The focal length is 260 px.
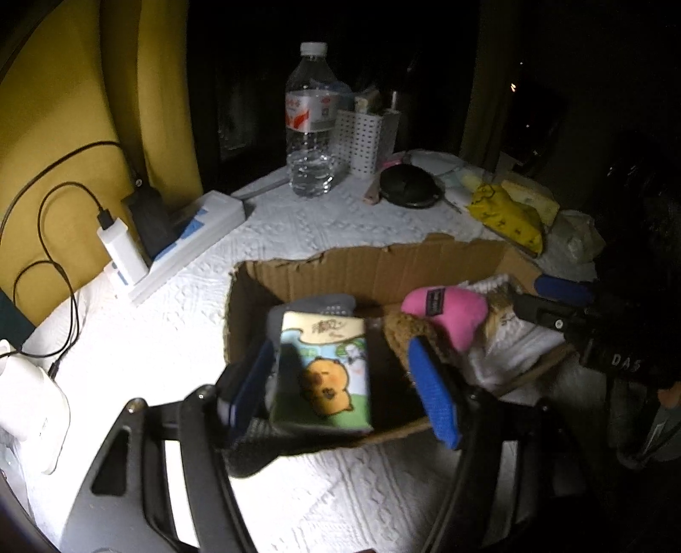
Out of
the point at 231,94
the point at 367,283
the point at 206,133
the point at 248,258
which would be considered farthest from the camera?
the point at 231,94

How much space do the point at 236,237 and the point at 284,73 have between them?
1.103 ft

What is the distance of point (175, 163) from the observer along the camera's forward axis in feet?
0.776

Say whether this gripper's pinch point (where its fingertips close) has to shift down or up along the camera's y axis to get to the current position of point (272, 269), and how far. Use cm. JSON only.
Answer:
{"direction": "up", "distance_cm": 3.9}

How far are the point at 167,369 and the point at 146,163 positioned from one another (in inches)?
8.24

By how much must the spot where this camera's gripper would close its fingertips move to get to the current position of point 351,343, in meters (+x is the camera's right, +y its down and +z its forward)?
(0.007, 0.001, 0.000)

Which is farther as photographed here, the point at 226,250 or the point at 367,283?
the point at 226,250

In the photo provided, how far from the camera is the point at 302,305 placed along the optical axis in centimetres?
19.5

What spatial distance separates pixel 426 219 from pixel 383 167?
0.454 ft

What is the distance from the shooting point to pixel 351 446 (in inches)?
3.97

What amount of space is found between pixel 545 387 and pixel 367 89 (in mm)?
469

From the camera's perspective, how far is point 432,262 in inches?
8.60

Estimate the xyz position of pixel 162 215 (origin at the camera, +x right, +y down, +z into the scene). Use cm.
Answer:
(-17.7, -6.0, 21.5)

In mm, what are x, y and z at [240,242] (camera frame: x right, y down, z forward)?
(-115, -38, 290)

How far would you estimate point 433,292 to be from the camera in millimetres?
204

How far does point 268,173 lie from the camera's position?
16.37 inches

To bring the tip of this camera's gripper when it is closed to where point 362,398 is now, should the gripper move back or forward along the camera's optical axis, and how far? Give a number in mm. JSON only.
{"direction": "back", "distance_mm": 21}

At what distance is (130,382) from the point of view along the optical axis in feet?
0.519

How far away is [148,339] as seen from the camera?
190 millimetres

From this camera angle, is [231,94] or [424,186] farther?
[231,94]

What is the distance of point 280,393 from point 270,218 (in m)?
0.259

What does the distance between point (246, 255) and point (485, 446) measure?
275 mm

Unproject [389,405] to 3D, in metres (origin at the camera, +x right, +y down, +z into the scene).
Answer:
(0.037, 0.094, 0.169)

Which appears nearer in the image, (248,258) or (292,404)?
(292,404)

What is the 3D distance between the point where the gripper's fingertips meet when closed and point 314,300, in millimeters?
75

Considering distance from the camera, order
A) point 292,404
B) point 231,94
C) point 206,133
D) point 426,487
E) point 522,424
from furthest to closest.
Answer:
point 231,94
point 206,133
point 426,487
point 292,404
point 522,424

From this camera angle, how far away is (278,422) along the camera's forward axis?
99 millimetres
